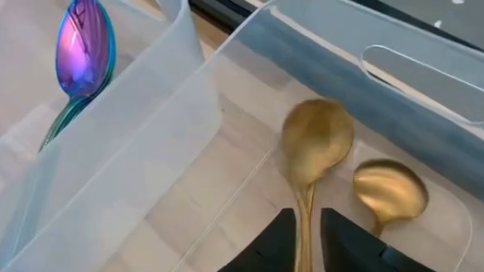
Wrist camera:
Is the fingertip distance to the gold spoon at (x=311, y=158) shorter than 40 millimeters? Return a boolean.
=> False
